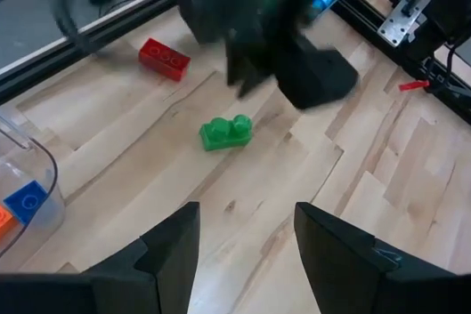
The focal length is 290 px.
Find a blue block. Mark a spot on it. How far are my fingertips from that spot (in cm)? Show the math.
Where the fingertips would meet: pixel (249, 213), depth ≈ 11.0 cm
Blue block: pixel (22, 201), depth ≈ 27.8 cm
Ahead = object depth - fingertip depth = 27.8 - 11.0 = 16.8 cm
Right of the fingertips ≈ -20.5 cm
Down from the fingertips ≈ 1.9 cm
Straight-line distance = √(ahead² + right² + down²) = √(16.8² + (-20.5)² + 1.9²) = 26.6 cm
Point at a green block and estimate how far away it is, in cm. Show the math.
Pixel: (224, 133)
Edges: (202, 136), (251, 128)
Size in the image = √((251 - 202)² + (136 - 128)²) = 50 px
Real size ≈ 6.6 cm
Distance = focal length × real size / size in the image = 290 × 6.6 / 50 = 38.3 cm
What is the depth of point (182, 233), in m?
0.078
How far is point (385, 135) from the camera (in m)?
0.498
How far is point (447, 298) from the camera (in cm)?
4.2
